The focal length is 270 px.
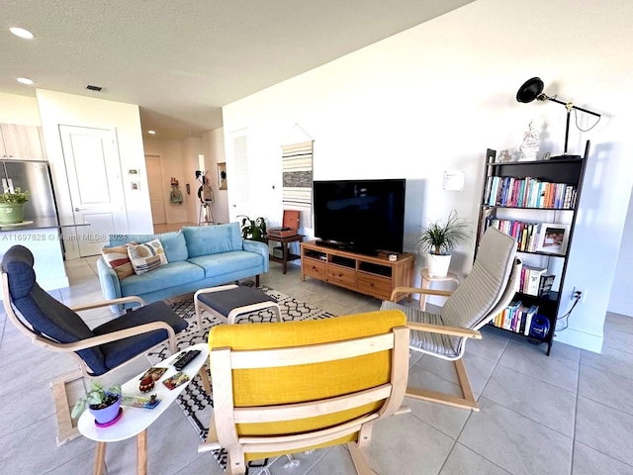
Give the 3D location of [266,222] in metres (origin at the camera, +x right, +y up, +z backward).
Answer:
(-0.92, 0.28, -5.01)

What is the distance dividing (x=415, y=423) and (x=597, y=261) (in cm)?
192

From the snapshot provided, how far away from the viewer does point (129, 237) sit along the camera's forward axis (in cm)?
297

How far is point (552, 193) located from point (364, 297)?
6.61ft

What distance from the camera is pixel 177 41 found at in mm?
2986

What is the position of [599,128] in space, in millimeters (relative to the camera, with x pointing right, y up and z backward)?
(2083, 804, -2008)

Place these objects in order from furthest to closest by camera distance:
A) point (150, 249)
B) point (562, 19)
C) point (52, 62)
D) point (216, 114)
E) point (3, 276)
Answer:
1. point (216, 114)
2. point (52, 62)
3. point (150, 249)
4. point (562, 19)
5. point (3, 276)

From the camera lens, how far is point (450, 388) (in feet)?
6.02

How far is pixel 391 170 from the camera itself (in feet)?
10.4

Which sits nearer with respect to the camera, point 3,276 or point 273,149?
point 3,276

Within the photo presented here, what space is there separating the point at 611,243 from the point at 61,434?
12.4 ft

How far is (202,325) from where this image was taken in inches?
103

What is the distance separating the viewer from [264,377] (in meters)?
0.75

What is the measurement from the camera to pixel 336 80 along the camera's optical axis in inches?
138

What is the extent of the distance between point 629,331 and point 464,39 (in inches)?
120

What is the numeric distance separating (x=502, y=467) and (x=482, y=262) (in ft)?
3.72

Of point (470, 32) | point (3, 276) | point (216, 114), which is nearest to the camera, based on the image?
point (3, 276)

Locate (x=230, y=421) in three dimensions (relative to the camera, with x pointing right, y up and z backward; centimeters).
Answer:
(-24, -51, -75)

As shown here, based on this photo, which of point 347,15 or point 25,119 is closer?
point 347,15

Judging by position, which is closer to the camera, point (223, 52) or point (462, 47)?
point (462, 47)

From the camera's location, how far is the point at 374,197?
3008 millimetres

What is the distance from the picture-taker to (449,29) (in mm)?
2533

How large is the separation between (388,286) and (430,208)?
95 centimetres
